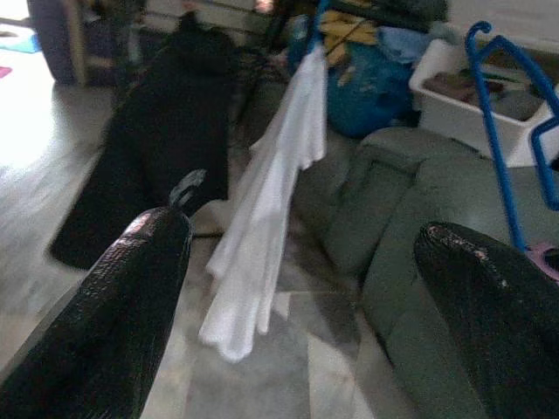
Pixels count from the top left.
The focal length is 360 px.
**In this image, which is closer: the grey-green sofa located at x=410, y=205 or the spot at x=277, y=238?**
The spot at x=277, y=238

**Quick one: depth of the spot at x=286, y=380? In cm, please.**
About 90.8cm

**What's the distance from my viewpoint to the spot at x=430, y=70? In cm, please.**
About 102.1cm

